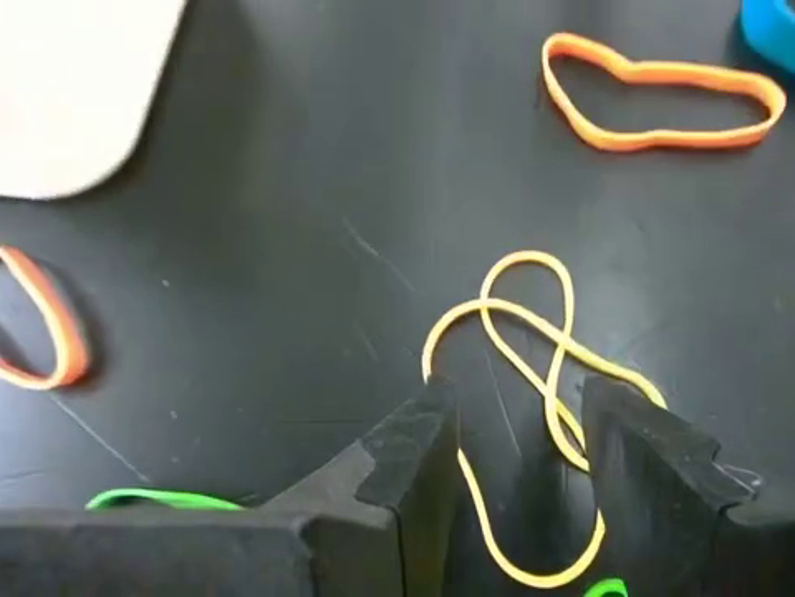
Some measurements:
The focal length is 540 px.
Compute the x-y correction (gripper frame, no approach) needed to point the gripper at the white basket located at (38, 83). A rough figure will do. left: 14 centimeters; up: 6 centimeters
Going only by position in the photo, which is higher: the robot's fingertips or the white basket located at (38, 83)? the white basket located at (38, 83)
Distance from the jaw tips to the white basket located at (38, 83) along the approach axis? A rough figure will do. 8 centimeters
